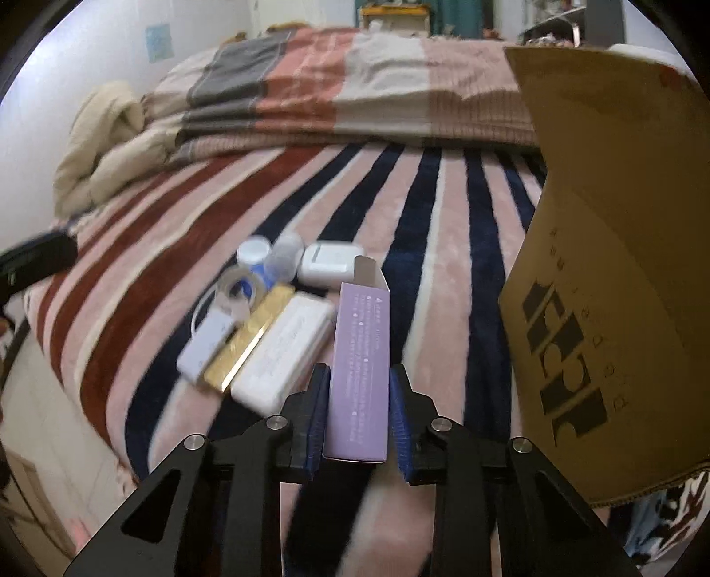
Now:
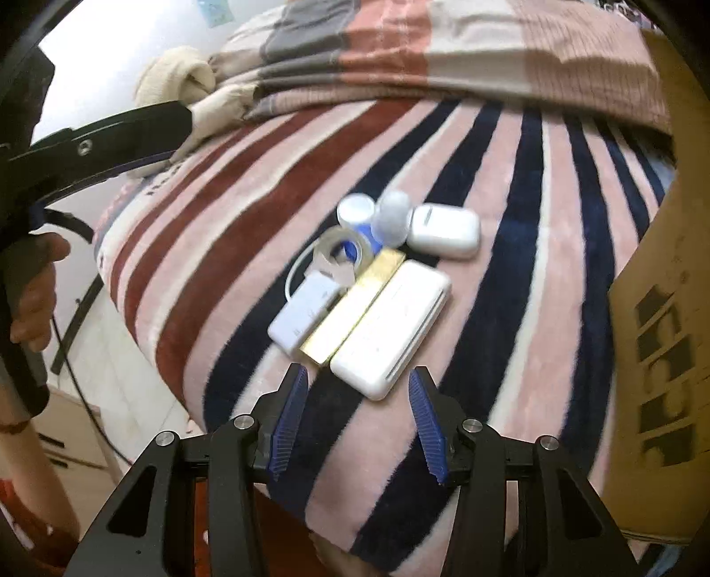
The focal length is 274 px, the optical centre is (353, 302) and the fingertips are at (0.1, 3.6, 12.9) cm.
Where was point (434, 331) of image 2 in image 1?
[322, 353]
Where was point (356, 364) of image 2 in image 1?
[253, 388]
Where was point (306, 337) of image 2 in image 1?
[208, 367]
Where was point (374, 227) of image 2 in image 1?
[266, 267]
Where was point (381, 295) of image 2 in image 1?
[273, 325]
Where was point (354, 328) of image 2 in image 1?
[250, 356]
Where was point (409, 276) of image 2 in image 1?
[298, 307]
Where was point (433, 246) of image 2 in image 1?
[321, 279]
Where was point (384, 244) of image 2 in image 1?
[276, 281]
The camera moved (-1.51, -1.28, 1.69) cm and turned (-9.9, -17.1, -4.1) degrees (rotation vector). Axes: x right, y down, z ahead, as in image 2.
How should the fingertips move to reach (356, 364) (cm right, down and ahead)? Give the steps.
Match in image 1: (253, 388)
Lens distortion: too large to triangulate
Estimated depth ≈ 13.7 cm
Right of the camera = (x − centre x) × depth / focal length = (356 − 353) × 13.7 / 274 = 0.1 cm
Down from the camera = (y − centre y) × depth / focal length = (364 − 302) × 13.7 / 274 = 3.1 cm
From the fingertips = (right, down, depth) − fingertips = (0.1, 3.1, 13.7) − (0.1, 3.6, 12.9) = (0.0, -0.5, 0.8) cm
Between the fingers? maybe
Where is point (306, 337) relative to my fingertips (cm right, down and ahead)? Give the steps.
Match in image 1: (208, 367)
Lens distortion: too large to triangulate
Estimated depth ≈ 15.5 cm
Right of the camera = (x − centre x) × depth / focal length = (306 − 353) × 15.5 / 274 = -2.7 cm
Down from the camera = (y − centre y) × depth / focal length = (337 − 302) × 15.5 / 274 = 2.0 cm
From the fingertips = (right, down, depth) − fingertips = (-2.7, 2.0, 15.5) − (0.1, 3.6, 12.9) = (-2.8, -1.6, 2.6) cm
Between the fingers? no
